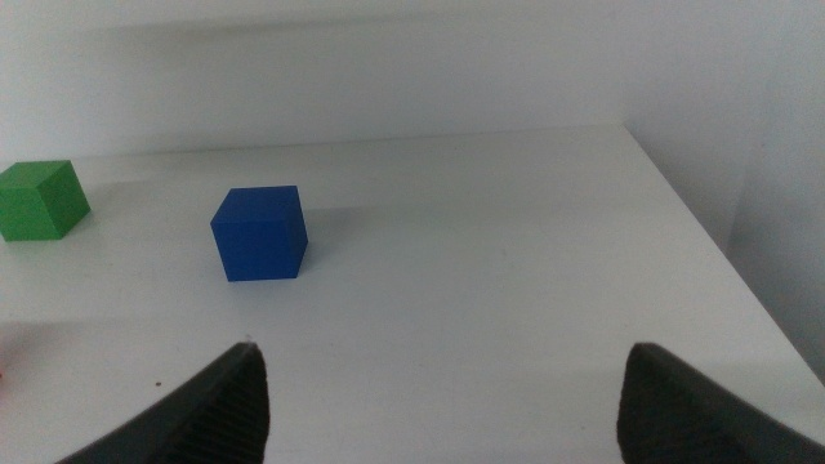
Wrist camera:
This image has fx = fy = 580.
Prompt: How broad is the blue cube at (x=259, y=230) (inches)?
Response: 2.6 in.

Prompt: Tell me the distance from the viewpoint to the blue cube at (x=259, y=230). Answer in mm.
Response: 402 mm.

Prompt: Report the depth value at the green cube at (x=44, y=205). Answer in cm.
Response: 48.2 cm.

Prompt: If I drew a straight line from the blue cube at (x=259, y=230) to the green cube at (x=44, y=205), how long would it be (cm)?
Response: 21.3 cm.

